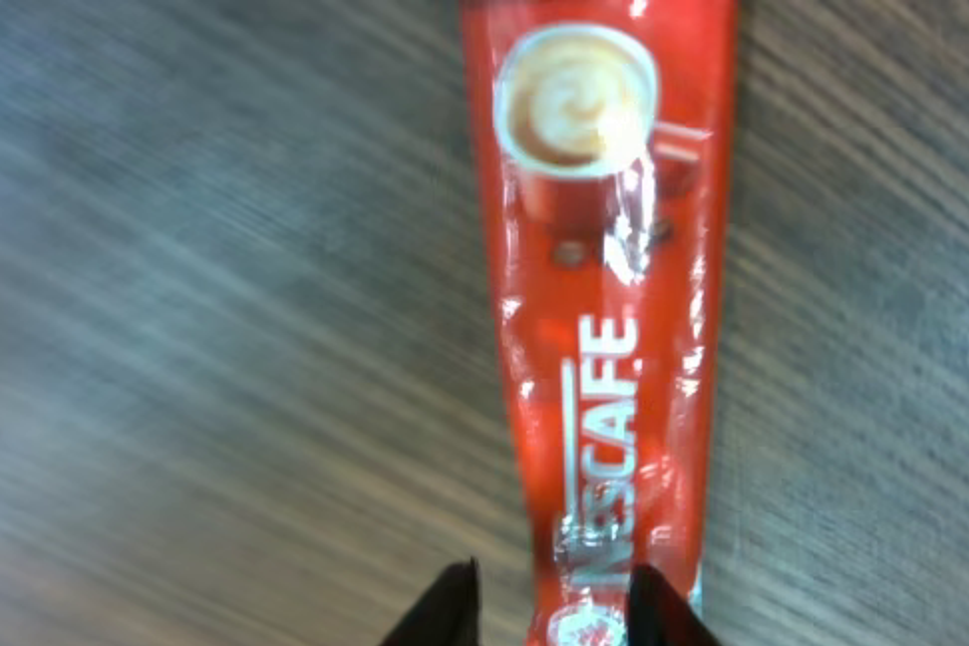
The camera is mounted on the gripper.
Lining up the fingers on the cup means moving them 0.6 cm to the right and 6.1 cm up.
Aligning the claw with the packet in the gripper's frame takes 0.5 cm to the right and 7.0 cm up.
